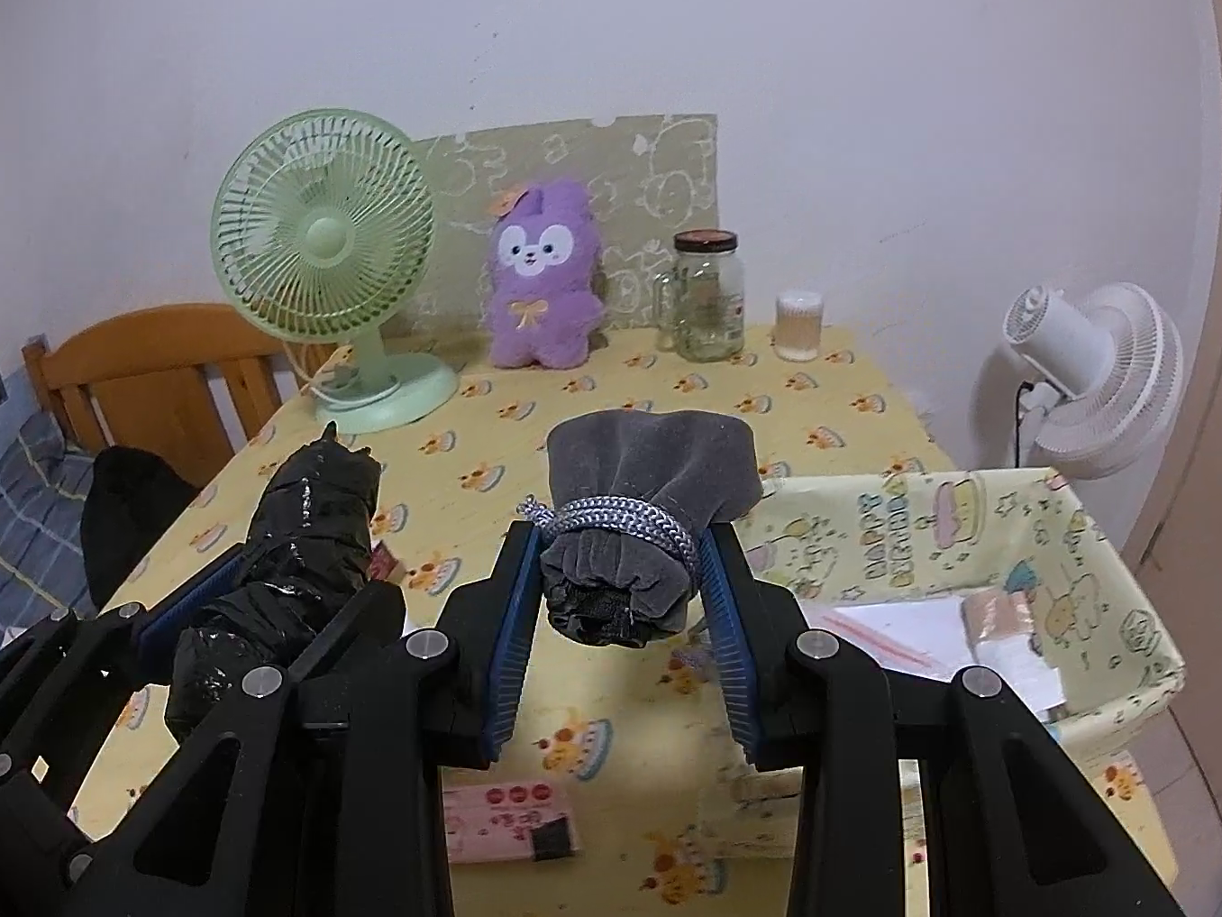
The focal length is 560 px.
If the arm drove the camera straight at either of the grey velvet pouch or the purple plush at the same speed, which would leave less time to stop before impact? The grey velvet pouch.
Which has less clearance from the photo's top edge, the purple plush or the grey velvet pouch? The purple plush.
